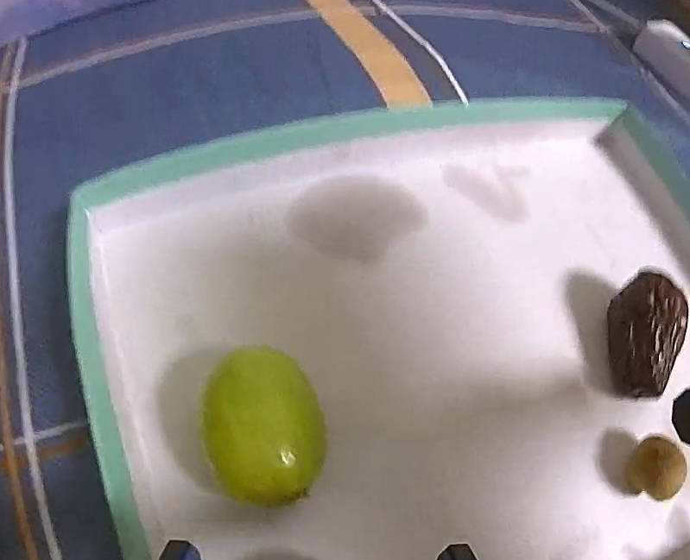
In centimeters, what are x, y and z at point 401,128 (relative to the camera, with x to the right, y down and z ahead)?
(2.6, -7.2, 24.1)

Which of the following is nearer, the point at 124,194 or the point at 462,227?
the point at 124,194

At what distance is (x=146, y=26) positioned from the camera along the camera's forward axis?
30.4 cm

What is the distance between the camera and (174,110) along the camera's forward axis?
0.255m

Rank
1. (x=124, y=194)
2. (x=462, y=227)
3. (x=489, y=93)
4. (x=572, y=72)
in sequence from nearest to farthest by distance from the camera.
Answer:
(x=124, y=194)
(x=462, y=227)
(x=489, y=93)
(x=572, y=72)

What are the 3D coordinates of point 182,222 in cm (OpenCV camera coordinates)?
(-6.9, -2.7, 22.1)

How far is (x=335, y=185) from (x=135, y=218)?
89mm

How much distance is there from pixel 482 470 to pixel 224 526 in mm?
95

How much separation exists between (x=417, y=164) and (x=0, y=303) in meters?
0.201

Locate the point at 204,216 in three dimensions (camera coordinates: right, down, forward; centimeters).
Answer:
(-6.0, -2.9, 22.4)

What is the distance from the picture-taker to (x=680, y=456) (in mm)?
170

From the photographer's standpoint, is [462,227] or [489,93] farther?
[489,93]

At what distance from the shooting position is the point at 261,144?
0.219 meters

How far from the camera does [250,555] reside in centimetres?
15.6

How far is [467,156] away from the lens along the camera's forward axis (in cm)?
26.1

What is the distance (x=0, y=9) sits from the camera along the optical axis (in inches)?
11.00

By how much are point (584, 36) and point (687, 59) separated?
88mm

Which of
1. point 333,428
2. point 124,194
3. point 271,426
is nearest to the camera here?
point 271,426

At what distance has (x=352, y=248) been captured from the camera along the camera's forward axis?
8.79 inches

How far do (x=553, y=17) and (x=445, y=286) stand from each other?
297 millimetres

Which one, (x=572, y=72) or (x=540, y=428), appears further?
(x=572, y=72)

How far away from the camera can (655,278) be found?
7.88 inches

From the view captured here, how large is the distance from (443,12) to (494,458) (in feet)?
0.987
